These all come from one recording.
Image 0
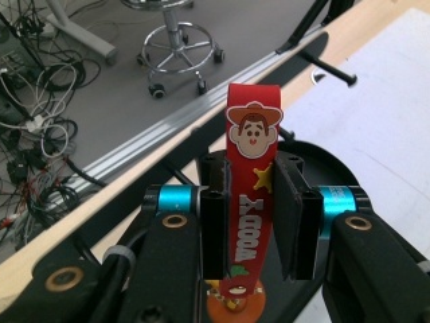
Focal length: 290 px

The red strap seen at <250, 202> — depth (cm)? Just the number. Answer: 10.1
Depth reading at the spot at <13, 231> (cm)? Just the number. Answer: 102.7
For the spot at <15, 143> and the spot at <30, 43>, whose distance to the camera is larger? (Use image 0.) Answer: spot at <30, 43>
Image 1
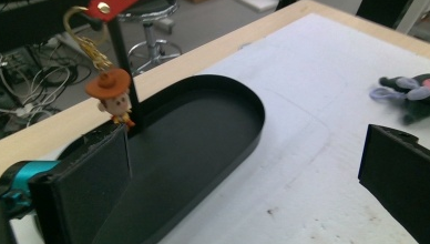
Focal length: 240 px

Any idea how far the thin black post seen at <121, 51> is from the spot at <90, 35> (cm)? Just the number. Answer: 174.1
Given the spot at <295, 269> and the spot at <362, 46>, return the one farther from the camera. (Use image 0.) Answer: spot at <362, 46>
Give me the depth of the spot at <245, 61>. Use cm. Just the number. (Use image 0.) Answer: 138.0
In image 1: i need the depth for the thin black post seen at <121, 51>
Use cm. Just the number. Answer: 24.7
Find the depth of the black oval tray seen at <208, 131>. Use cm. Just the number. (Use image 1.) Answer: 34.3
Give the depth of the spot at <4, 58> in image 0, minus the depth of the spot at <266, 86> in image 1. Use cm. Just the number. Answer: 85.1
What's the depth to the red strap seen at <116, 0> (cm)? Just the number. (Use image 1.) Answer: 18.8
